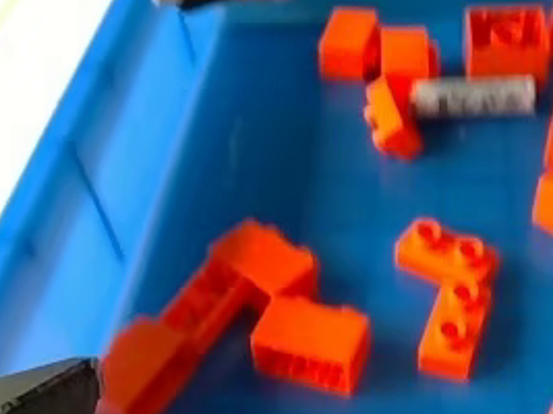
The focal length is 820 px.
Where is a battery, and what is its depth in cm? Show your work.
Location: (435, 98)
Endpoints: (411, 99), (535, 96)
Size in pixels = sqrt((535 - 411)^2 + (99 - 96)^2) = 124 px
Real size: about 4.3 cm
Depth = focal length * real size / size in pixels = 820 * 4.3 / 124 = 28.4 cm
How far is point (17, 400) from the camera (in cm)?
7.4
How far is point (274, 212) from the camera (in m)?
0.27
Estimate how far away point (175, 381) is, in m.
0.23
